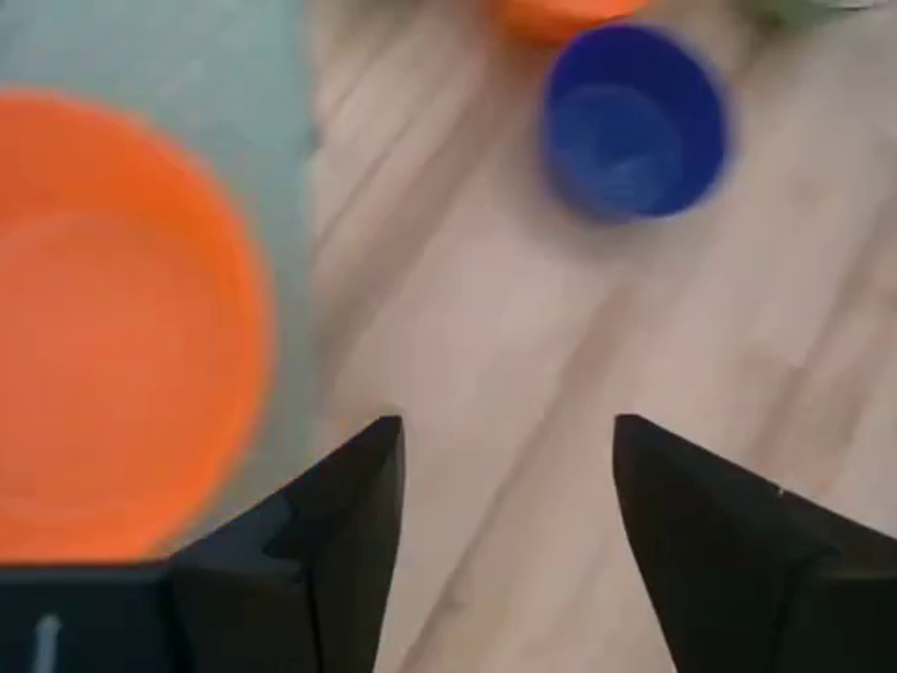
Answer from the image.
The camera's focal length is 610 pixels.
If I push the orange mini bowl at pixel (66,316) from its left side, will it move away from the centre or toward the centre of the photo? toward the centre
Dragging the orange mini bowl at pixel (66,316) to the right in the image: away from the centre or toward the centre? toward the centre
